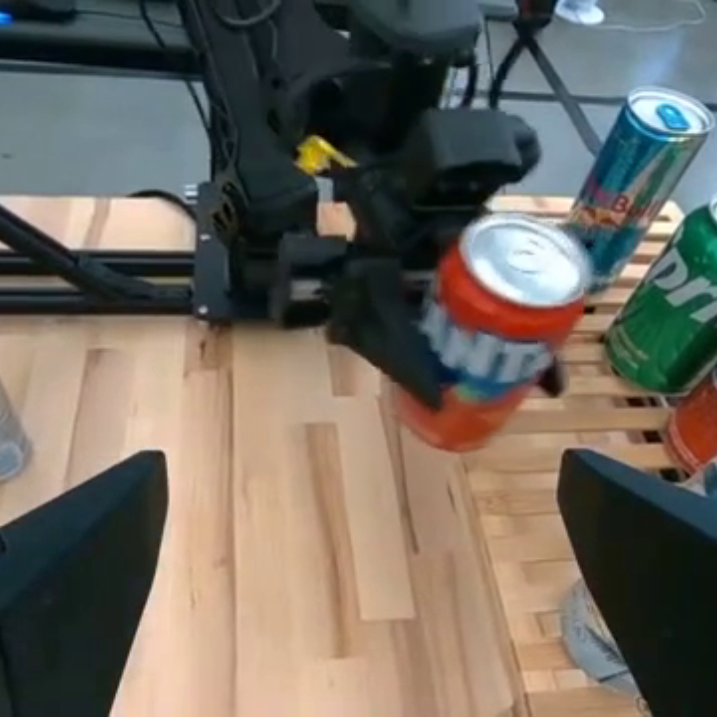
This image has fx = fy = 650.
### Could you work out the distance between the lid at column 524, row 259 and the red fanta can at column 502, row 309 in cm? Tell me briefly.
My estimate is 2.6 cm.

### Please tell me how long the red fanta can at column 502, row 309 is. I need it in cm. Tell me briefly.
Approximately 12.1 cm.

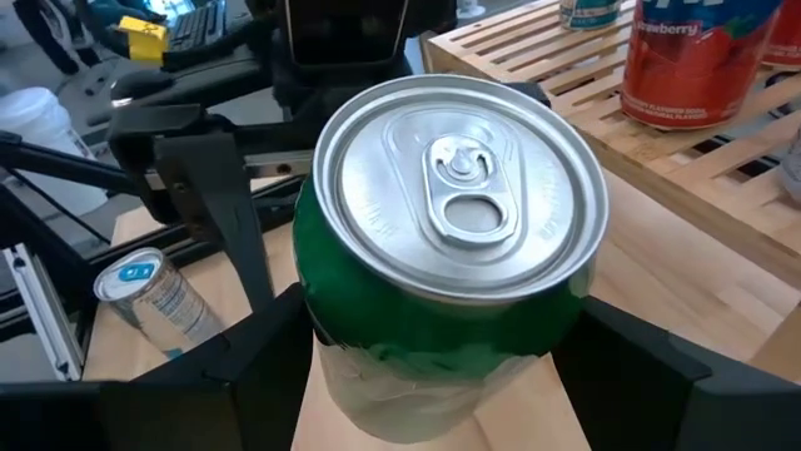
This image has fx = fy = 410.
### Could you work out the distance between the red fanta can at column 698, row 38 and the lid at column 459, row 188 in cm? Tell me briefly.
My estimate is 21.2 cm.

